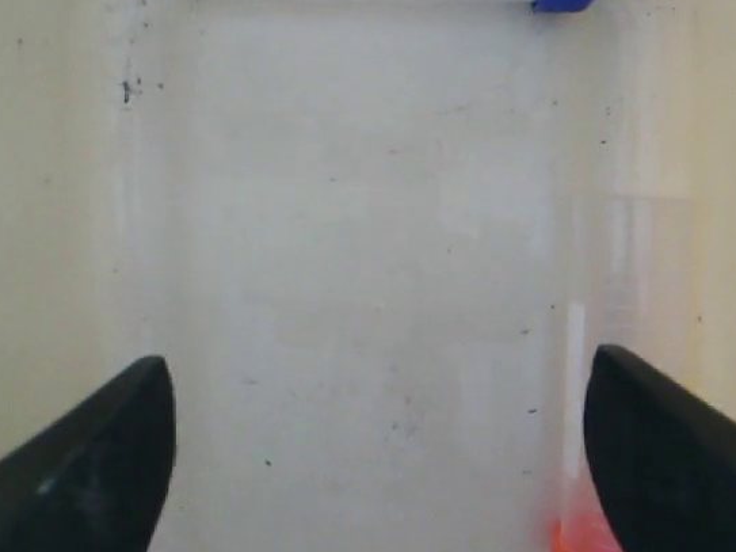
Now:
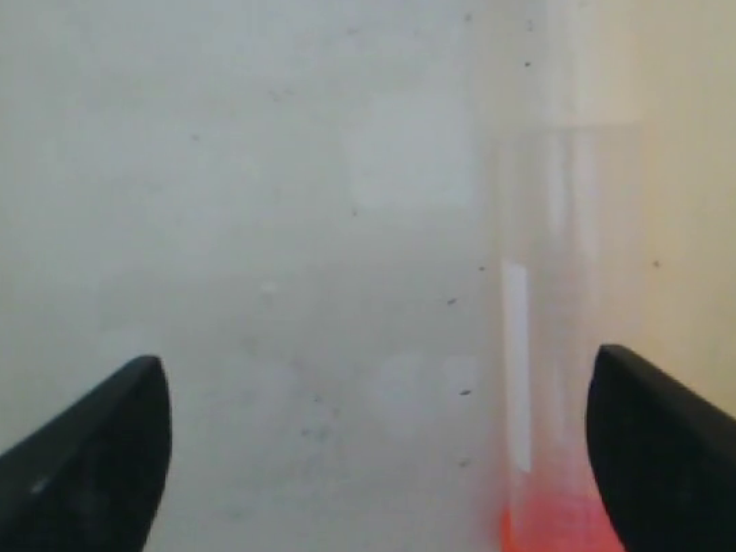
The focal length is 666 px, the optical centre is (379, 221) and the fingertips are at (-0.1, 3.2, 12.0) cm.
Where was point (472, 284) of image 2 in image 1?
[543, 319]
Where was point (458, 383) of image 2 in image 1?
[526, 402]
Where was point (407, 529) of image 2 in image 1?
[474, 523]
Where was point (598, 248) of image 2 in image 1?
[648, 297]
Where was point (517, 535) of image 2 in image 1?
[564, 534]
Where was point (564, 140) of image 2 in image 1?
[627, 205]
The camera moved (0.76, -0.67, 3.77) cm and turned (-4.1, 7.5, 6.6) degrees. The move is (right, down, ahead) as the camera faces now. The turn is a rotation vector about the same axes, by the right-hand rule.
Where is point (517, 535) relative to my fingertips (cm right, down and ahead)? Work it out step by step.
In image 1: (564, 534)
Lens distortion: small
Without the rotation = (564, 534) rotated by (4.1, -7.5, -6.6) degrees = (499, 453)
Disparity in y = 453 - 535 = -82 px
Pixels from centre = 453 - 221 = 232 px
Depth = (focal length * move down - pixels from centre * move ahead) / disparity = (666 * (-0.67) - 232 * 3.77) / (-82) = (-446.22 - 874.64) / (-82) = -1320.86 / (-82) = 16.1 cm
Right of the camera = (x - centre x) * depth / focal length = (517 - 379) * 16.1 / 666 = 3.3 cm
Down from the camera = (y - centre y) * depth / focal length = (535 - 221) * 16.1 / 666 = 7.6 cm
From the fingertips = (right, down, depth) - fingertips = (3.3, 7.6, 16.1) - (-0.1, 3.2, 12.0) = (3.4, 4.4, 4.1) cm
If I closed now, would that point be between the fingertips? no
